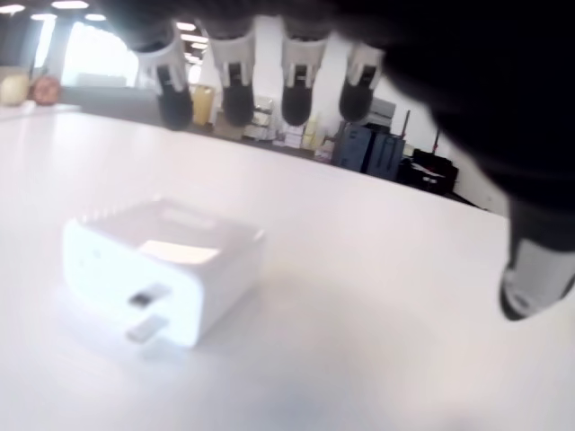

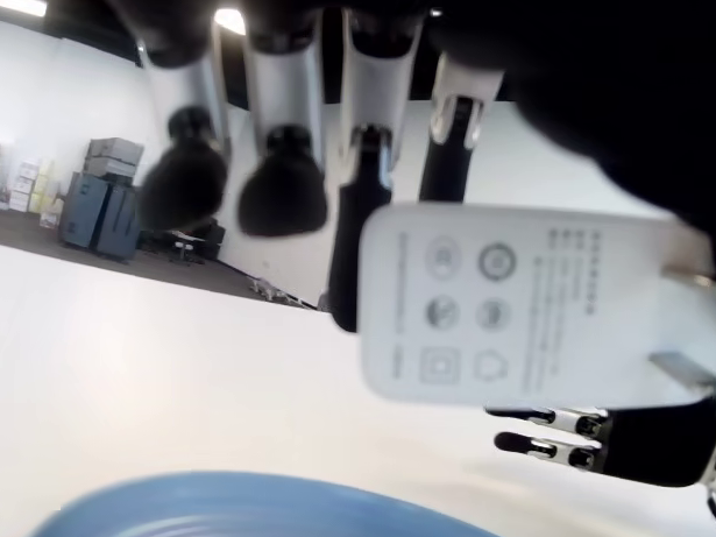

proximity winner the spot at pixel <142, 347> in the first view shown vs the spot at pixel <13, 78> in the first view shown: spot at pixel <142, 347> in the first view shown
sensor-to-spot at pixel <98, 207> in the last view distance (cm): 430
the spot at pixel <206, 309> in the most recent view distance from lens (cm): 57
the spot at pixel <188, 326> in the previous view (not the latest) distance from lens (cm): 12
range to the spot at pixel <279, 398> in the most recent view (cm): 34
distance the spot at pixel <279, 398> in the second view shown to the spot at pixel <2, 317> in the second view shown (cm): 22
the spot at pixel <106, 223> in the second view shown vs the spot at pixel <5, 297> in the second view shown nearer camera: spot at pixel <5, 297> in the second view shown
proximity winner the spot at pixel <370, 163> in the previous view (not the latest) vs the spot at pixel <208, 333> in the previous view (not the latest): spot at pixel <208, 333> in the previous view (not the latest)
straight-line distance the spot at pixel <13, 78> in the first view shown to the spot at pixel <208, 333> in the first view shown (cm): 71
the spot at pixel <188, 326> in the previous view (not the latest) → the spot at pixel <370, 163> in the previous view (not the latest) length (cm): 506
